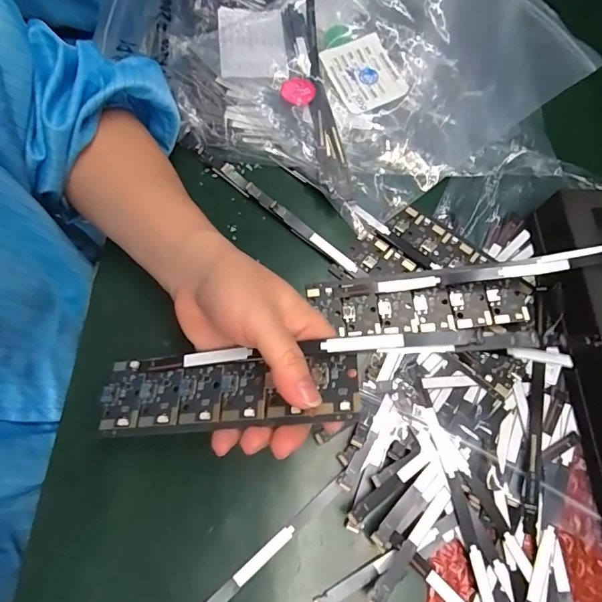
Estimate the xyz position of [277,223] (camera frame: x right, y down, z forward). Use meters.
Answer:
(-0.016, -0.053, 0.296)

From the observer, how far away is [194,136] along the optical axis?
0.996ft

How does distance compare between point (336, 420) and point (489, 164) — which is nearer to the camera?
point (336, 420)

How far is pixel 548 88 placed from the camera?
1.102 feet

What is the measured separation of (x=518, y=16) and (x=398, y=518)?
40.0 cm

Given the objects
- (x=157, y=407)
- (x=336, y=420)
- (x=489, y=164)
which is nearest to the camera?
(x=336, y=420)

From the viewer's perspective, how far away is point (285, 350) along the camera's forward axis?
0.611ft

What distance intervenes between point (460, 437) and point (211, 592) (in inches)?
6.06

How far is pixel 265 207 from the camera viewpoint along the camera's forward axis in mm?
297

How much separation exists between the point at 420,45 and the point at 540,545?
1.114 ft

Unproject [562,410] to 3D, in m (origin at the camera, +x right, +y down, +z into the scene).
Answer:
(0.156, 0.065, 0.257)

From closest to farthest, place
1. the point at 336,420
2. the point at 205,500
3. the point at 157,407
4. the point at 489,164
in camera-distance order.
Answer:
the point at 336,420
the point at 157,407
the point at 205,500
the point at 489,164

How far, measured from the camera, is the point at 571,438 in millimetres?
250

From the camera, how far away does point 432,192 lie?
0.301 meters

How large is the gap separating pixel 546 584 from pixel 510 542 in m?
0.026

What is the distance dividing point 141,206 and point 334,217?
0.131m

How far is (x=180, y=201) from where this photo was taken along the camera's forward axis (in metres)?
0.240

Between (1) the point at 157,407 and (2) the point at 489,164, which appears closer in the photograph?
(1) the point at 157,407

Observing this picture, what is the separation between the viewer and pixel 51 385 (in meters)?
0.271

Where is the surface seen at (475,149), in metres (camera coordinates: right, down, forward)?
(0.124, -0.108, 0.308)

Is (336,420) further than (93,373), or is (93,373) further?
(93,373)

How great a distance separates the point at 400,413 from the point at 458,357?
2.00 inches

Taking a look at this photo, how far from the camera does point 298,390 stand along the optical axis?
0.183 m
